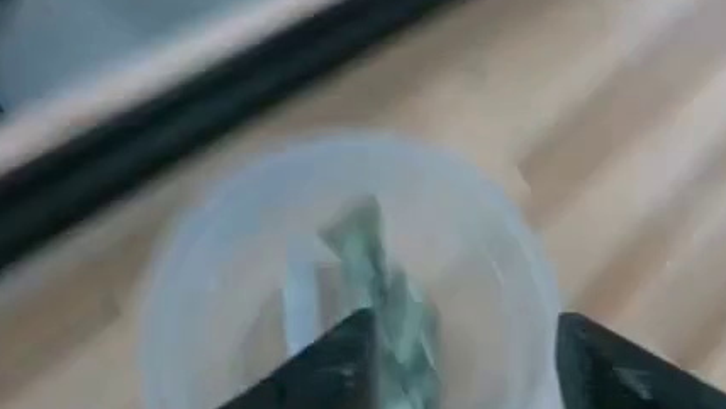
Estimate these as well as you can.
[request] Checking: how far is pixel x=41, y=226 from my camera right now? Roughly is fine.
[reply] About 18 centimeters from the camera.
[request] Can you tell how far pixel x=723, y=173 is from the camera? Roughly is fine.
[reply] 25 centimeters.
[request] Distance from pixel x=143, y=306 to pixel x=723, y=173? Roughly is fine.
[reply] Close to 26 centimeters.
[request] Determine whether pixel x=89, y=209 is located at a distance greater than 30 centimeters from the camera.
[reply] nope
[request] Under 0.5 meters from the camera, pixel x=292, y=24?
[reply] yep
